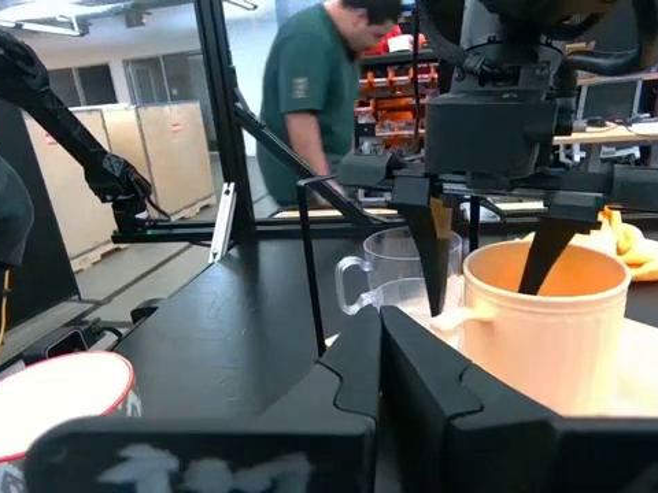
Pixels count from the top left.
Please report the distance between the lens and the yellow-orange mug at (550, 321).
Approximately 21.8 cm.
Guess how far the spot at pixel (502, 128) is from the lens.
Approximately 19.7 cm.
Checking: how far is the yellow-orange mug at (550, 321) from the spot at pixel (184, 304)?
Approximately 45.4 cm.
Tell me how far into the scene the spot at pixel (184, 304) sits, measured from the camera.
Approximately 56.3 cm.
